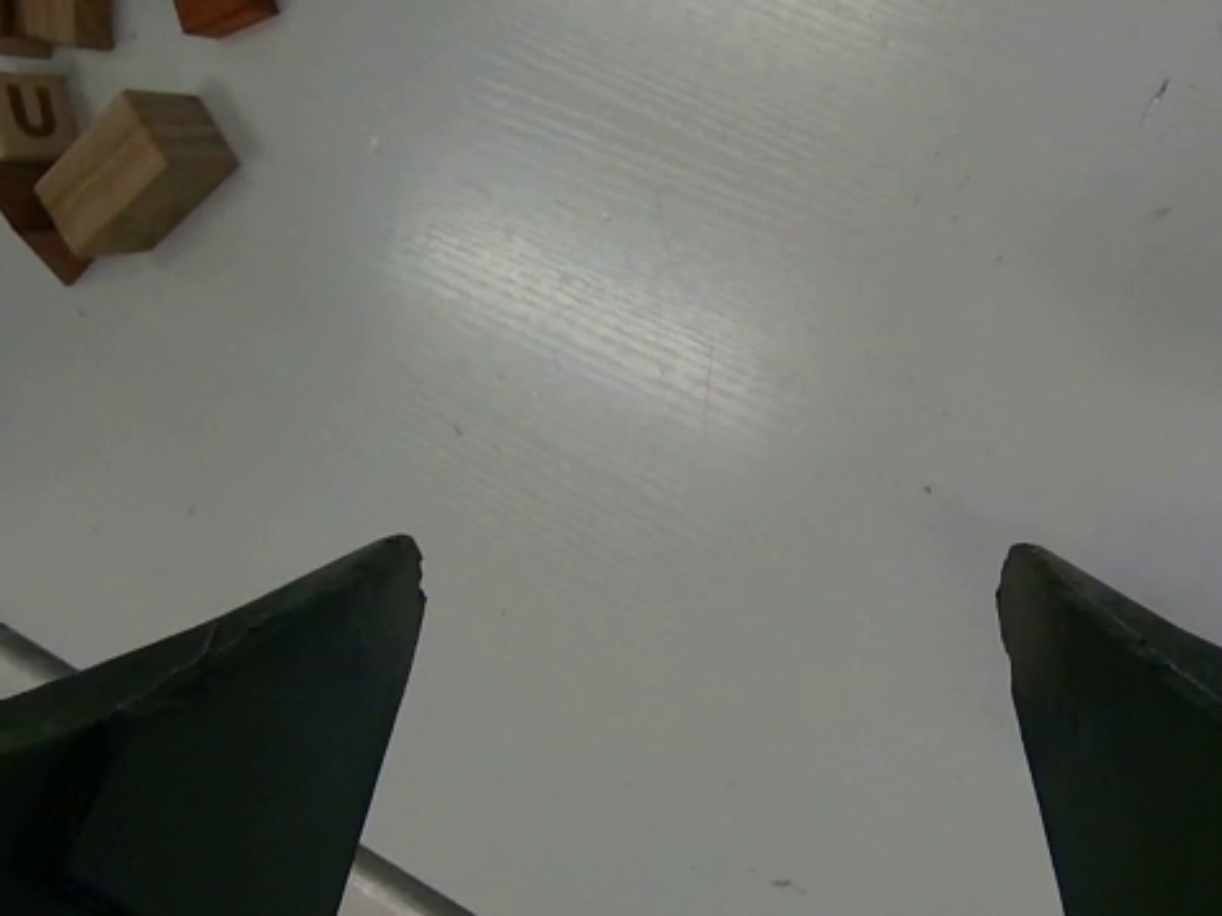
Operator: How much length does the brown block at [153, 158] have?
Robot: Around 0.068m
